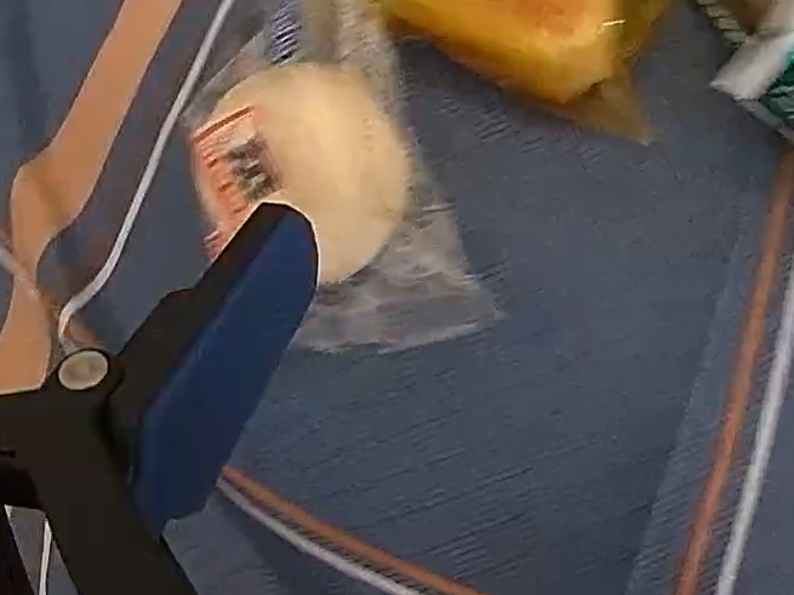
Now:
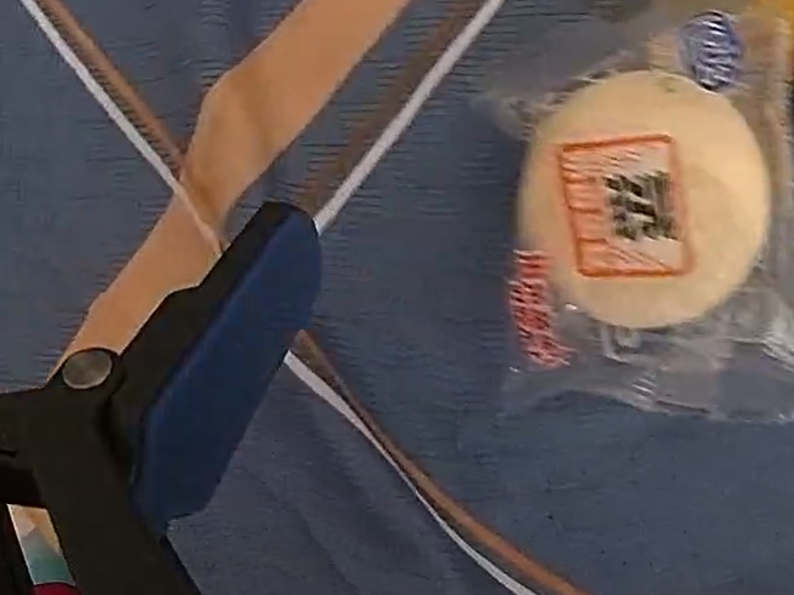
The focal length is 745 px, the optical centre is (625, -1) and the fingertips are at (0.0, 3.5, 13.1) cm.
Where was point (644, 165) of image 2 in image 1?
[244, 134]
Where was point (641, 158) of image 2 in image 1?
[241, 129]
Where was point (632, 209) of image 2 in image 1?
[249, 173]
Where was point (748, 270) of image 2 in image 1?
[389, 211]
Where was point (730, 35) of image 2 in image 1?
[294, 17]
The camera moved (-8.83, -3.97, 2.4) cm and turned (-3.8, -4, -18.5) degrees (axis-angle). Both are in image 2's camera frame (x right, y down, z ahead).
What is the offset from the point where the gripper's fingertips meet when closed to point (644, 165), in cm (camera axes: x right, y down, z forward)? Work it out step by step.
Same point in image 1: (244, 134)
Lens distortion: too large to triangulate
Estimated depth ≈ 14.5 cm
Right of the camera = (x − centre x) × depth ÷ focal length = (644 − 625) × 14.5 ÷ 745 = 0.4 cm
Down from the camera = (y − centre y) × depth ÷ focal length = (165 − (-1)) × 14.5 ÷ 745 = 3.2 cm
Offset = (right, down, depth) − fingertips = (0.4, 3.2, 14.5) − (0.0, 3.5, 13.1) = (0.4, -0.3, 1.4) cm
Between the fingers? maybe
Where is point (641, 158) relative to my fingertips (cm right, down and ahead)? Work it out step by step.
Same point in image 1: (241, 129)
Lens distortion: too large to triangulate
Estimated depth ≈ 14.6 cm
Right of the camera = (x − centre x) × depth ÷ focal length = (641 − 625) × 14.6 ÷ 745 = 0.3 cm
Down from the camera = (y − centre y) × depth ÷ focal length = (158 − (-1)) × 14.6 ÷ 745 = 3.1 cm
Offset = (right, down, depth) − fingertips = (0.3, 3.1, 14.6) − (0.0, 3.5, 13.1) = (0.3, -0.4, 1.5) cm
Between the fingers? no
